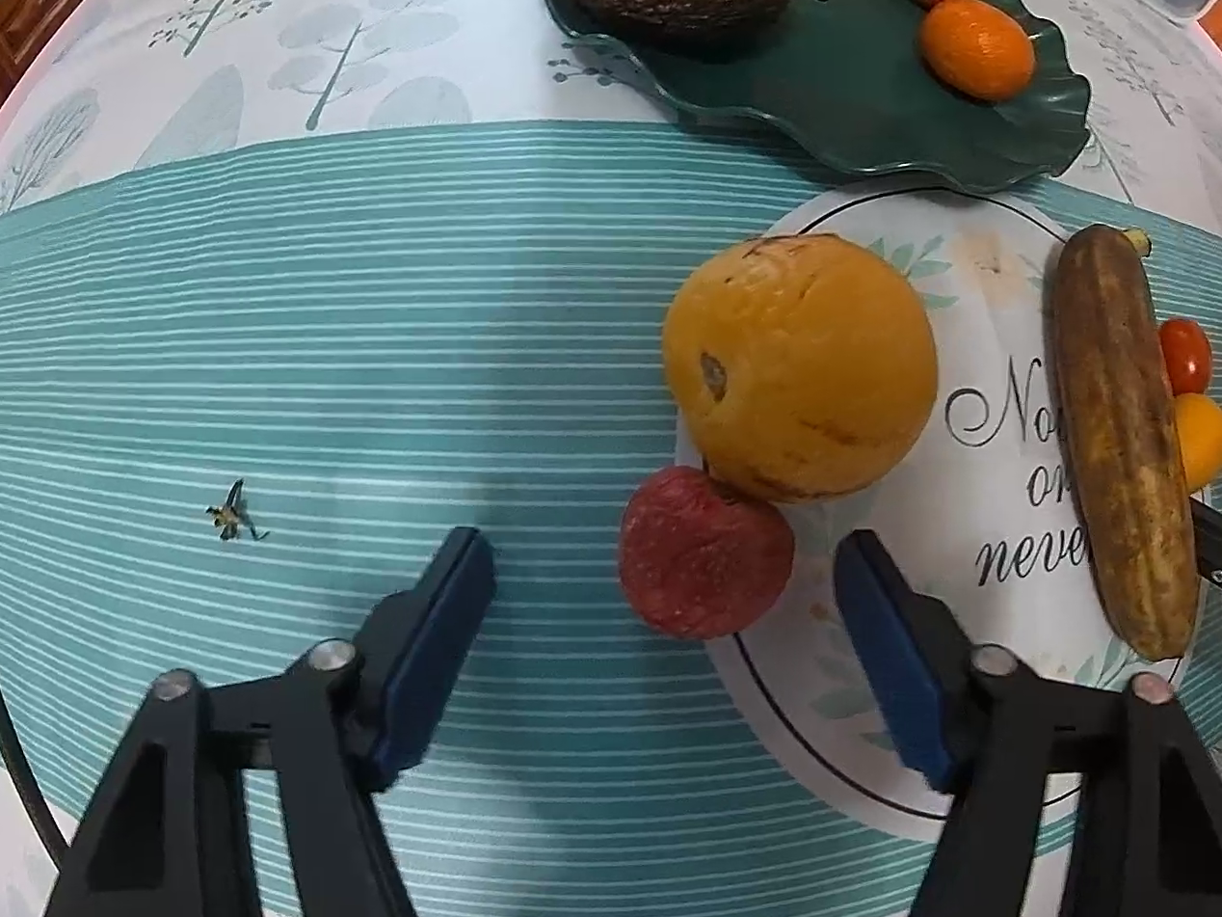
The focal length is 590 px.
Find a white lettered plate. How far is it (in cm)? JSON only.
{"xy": [978, 331], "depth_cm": 15.6}
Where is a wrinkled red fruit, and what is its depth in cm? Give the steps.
Location: (705, 553)
Endpoints: (662, 634), (734, 492)
Apparent size = √((734 - 662)² + (634 - 492)²) = 159 px
True size ≈ 2.9 cm
Distance = focal length × true size / apparent size = 590 × 2.9 / 159 = 10.8 cm
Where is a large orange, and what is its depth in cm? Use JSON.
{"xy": [799, 367], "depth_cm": 9.4}
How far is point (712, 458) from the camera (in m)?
0.11
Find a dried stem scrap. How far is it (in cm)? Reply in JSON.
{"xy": [234, 511], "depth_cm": 11.7}
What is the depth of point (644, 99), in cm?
17.6
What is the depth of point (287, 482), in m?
0.12
